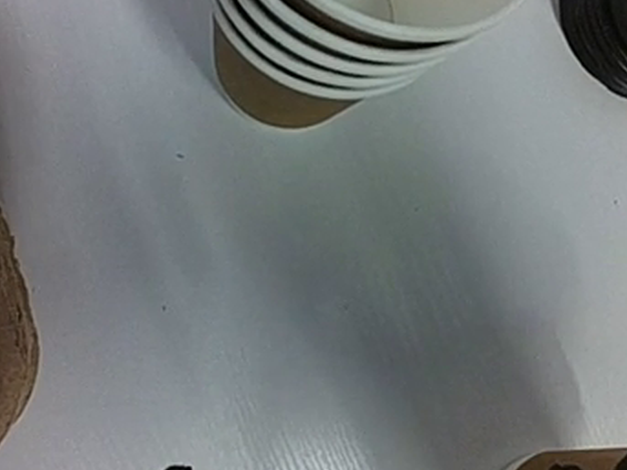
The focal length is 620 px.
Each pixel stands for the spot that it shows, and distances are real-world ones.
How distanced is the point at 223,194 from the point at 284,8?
131 mm

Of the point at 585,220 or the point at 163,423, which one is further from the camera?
the point at 585,220

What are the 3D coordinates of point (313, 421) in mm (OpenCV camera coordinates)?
(-1, 81, 263)

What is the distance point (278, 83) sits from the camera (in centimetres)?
20.0

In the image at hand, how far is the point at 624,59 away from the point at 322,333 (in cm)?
21.1

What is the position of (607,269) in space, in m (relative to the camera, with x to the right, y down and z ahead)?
(0.156, 0.021, 0.306)

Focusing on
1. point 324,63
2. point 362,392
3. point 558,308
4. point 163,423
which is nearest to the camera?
point 324,63

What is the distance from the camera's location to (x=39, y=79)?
0.820ft

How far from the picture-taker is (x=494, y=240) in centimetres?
29.2

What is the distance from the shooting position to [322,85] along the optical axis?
0.180 metres

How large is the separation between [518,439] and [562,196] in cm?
12.7

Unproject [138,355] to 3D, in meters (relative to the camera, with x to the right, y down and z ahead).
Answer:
(-0.073, 0.050, 0.249)

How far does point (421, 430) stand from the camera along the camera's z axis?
273mm

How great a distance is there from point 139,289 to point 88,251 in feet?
0.088

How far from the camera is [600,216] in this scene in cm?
31.0

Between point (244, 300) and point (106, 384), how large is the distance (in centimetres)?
6.9

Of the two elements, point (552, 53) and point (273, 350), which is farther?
point (552, 53)

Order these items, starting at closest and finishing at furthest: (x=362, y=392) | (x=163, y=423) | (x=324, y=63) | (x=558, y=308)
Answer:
(x=324, y=63)
(x=163, y=423)
(x=362, y=392)
(x=558, y=308)

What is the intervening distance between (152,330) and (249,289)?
44mm

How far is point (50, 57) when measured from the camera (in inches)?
9.92

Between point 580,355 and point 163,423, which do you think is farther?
point 580,355

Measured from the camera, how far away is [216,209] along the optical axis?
26.3cm

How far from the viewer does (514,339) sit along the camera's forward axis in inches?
11.38
